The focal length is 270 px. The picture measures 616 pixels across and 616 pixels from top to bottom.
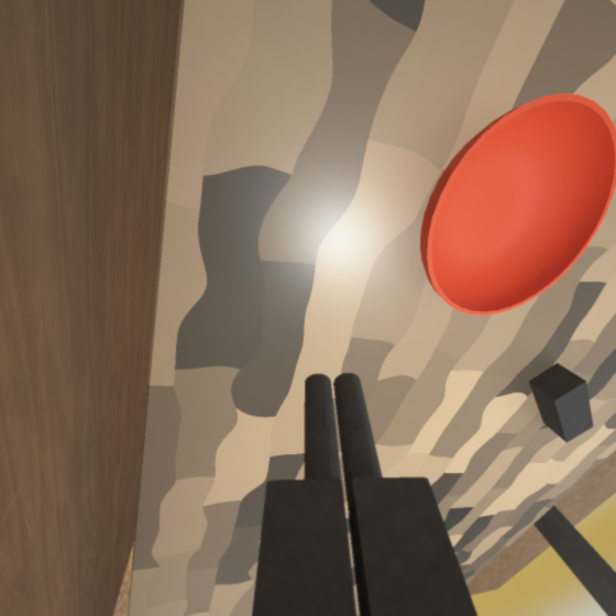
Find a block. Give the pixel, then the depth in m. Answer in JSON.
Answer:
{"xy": [562, 402], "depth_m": 0.304}

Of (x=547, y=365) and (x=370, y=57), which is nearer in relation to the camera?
(x=370, y=57)

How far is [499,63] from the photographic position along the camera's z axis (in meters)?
0.17

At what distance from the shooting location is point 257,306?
20.5 centimetres

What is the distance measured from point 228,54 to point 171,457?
310 millimetres

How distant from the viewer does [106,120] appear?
0.17m

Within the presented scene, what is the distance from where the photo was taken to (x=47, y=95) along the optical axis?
0.12 meters

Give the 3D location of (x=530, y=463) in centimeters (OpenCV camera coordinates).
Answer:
(36.0, 25.1, 43.6)

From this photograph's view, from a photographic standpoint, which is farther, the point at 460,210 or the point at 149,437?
the point at 149,437

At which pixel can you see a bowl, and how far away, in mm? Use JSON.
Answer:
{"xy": [519, 204], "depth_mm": 208}

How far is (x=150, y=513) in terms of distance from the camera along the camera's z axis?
29.0 cm

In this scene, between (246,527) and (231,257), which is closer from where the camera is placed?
(231,257)

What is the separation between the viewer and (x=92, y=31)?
0.459 ft

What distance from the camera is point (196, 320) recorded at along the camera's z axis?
20.0 centimetres

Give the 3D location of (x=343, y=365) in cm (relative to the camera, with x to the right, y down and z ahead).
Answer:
(3.3, 5.4, 25.2)

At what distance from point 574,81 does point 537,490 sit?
2.052 feet

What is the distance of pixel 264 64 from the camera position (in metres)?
0.14

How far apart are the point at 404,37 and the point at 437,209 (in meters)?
0.10

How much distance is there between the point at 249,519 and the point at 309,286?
31.8 centimetres
